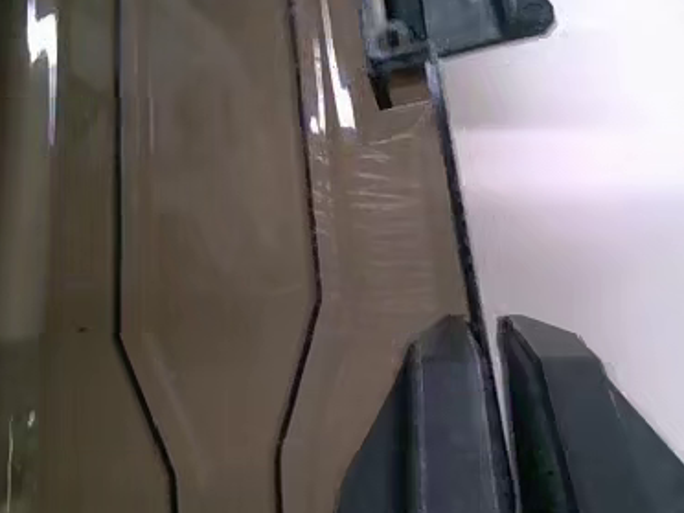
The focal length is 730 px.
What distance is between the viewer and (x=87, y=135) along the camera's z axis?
0.479 ft

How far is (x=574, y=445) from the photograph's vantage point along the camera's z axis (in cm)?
6.5

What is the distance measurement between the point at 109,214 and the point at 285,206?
0.034 m

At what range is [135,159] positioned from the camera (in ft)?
0.462

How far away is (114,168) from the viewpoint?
0.141 m

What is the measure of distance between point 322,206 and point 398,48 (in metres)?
0.029

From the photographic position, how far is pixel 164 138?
14.1 cm

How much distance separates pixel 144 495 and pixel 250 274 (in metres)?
0.040

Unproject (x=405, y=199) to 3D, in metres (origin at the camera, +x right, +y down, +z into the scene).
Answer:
(0.011, -0.010, 0.126)

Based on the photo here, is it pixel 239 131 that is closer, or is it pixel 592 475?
pixel 592 475

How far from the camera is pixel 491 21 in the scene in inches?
4.74

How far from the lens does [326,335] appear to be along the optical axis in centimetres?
12.0

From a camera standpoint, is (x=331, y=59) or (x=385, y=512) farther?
(x=331, y=59)

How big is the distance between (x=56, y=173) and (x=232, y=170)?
0.037 m

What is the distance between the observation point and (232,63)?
143 mm

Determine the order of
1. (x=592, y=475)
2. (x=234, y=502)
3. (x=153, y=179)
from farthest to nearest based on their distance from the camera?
(x=153, y=179) > (x=234, y=502) > (x=592, y=475)

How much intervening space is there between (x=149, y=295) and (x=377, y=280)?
0.134ft

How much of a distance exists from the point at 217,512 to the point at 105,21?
0.102 meters

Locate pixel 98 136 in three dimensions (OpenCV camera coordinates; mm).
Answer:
(-47, -23, 145)

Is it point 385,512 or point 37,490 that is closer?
point 385,512

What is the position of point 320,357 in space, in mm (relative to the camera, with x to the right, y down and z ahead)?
(-3, 17, 119)

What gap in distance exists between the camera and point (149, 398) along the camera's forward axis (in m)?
0.124

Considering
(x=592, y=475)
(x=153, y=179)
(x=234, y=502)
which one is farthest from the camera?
(x=153, y=179)
